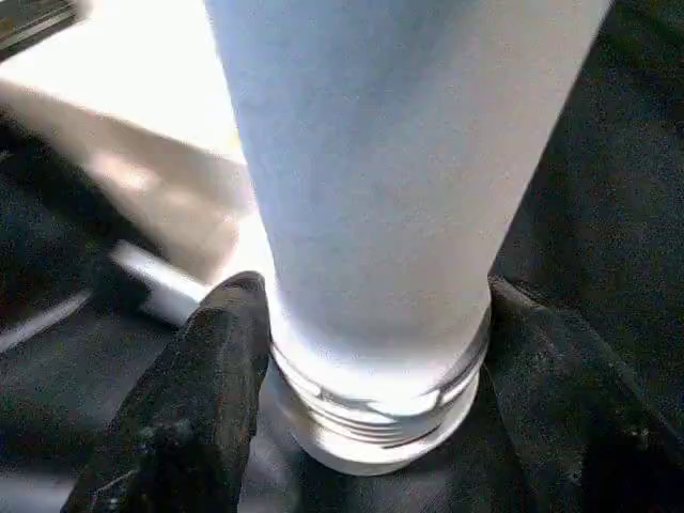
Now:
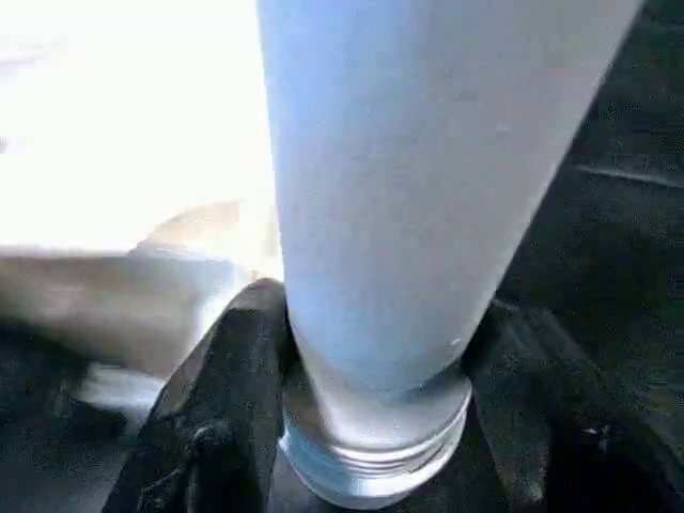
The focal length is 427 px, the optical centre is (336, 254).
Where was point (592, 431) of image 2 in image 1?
on the gripper
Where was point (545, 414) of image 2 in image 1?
on the gripper
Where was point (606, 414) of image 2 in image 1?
on the gripper
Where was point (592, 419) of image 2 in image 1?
on the gripper
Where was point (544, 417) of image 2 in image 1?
on the gripper
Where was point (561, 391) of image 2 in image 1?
on the gripper
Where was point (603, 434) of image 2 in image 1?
on the gripper
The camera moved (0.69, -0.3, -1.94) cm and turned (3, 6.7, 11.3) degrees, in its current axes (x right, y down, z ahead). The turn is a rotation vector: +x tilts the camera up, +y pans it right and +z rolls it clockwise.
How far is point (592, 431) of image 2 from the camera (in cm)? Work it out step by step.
Same point in image 1: it moves with the camera, so can't triangulate
Depth by eye: about 6.1 cm
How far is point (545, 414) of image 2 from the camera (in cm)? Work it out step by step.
Same point in image 1: it moves with the camera, so can't triangulate
Depth by eye: about 6.8 cm
